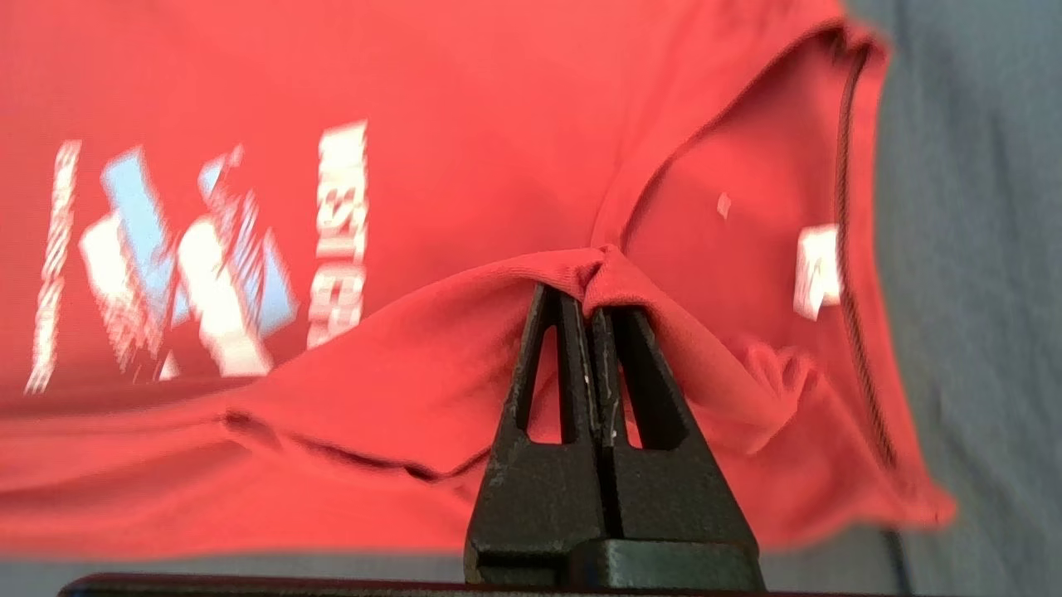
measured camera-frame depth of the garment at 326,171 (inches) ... 9.9
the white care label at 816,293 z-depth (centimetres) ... 19.5
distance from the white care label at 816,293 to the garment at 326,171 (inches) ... 8.6
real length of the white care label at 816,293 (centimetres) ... 3.3
